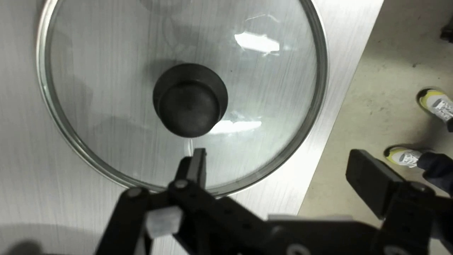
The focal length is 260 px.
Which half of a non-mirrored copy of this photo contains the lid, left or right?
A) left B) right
A
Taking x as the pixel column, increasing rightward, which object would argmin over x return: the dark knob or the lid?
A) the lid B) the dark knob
A
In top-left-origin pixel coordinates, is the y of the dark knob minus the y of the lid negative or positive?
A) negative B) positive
B
